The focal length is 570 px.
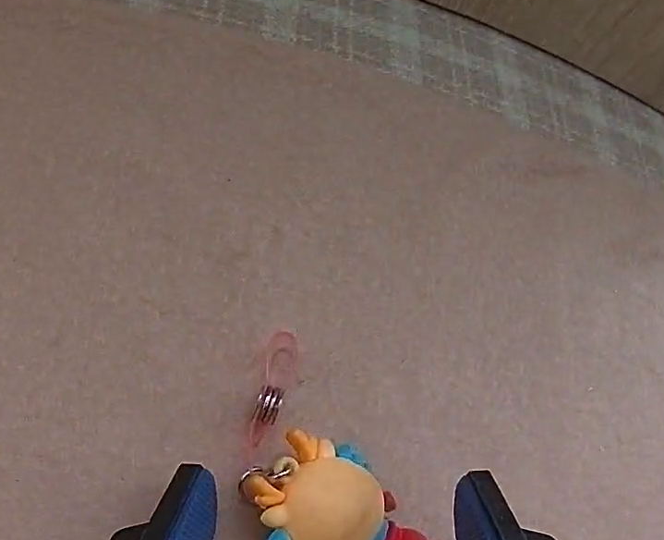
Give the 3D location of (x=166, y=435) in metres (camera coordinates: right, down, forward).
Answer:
(-0.039, 0.038, 0.125)

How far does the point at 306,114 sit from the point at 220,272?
0.200 ft

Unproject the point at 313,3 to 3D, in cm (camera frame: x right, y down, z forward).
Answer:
(-0.7, -10.1, 19.9)

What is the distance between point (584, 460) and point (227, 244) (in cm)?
12.5

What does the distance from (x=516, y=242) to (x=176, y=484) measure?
5.12 inches

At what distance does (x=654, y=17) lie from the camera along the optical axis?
210 millimetres

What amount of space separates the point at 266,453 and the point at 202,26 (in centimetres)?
13.7

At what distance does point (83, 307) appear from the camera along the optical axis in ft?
0.428

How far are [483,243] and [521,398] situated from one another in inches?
1.95

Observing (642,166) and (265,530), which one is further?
(642,166)

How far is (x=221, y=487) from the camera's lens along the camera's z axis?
12.4 cm

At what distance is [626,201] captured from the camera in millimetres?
209

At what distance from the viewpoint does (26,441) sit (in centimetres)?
11.4

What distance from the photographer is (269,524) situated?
4.38 inches

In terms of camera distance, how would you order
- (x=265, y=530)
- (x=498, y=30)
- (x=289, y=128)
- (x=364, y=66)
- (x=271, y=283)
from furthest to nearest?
(x=498, y=30), (x=364, y=66), (x=289, y=128), (x=271, y=283), (x=265, y=530)

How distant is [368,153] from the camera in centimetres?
17.5

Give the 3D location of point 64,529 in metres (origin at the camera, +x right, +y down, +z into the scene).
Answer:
(-0.061, 0.057, 0.109)

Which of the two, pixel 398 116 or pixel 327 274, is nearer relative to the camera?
pixel 327 274

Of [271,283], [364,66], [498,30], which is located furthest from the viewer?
[498,30]

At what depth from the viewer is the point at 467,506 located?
0.102 metres

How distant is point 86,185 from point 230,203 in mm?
40

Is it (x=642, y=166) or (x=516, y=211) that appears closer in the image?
(x=516, y=211)

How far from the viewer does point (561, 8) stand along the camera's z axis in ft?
0.707
